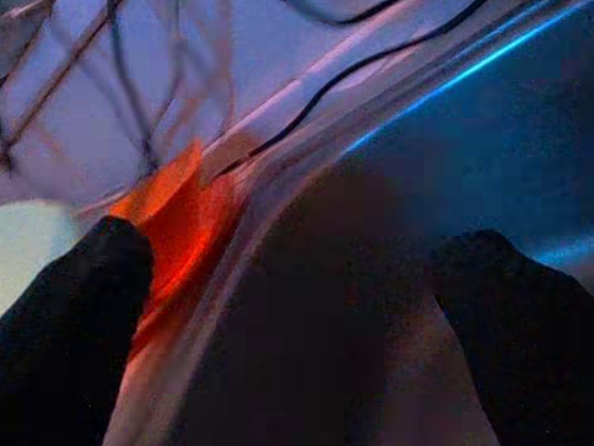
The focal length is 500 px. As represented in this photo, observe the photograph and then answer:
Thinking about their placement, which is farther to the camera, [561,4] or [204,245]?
[204,245]

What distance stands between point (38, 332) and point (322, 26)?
1.175ft

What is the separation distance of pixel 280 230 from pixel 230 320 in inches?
3.07

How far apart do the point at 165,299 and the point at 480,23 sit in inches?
11.23

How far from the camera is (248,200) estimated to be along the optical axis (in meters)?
0.412

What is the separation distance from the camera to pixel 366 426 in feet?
1.079

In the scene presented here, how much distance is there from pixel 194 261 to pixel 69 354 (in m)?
0.306

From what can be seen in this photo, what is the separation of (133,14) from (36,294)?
39.6cm

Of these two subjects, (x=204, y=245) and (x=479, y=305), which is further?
(x=204, y=245)

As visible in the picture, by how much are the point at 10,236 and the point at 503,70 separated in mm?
273

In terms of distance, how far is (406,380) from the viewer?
0.351 m

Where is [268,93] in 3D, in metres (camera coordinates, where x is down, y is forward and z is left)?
(-0.112, 0.428, 0.026)

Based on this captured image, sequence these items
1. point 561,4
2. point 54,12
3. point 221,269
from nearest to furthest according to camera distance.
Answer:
point 561,4
point 221,269
point 54,12

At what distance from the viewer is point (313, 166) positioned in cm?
37.6

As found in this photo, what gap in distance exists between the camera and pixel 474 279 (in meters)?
0.090

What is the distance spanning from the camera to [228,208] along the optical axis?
0.420m

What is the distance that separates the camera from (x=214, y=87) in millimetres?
434

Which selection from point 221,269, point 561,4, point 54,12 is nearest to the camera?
point 561,4

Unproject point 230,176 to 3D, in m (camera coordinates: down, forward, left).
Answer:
(-0.044, 0.462, 0.064)

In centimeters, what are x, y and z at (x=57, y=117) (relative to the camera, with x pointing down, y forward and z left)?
(-11.7, 52.9, 26.7)

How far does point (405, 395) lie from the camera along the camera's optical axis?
347mm

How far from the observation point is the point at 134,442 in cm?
26.2

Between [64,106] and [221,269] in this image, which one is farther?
[64,106]
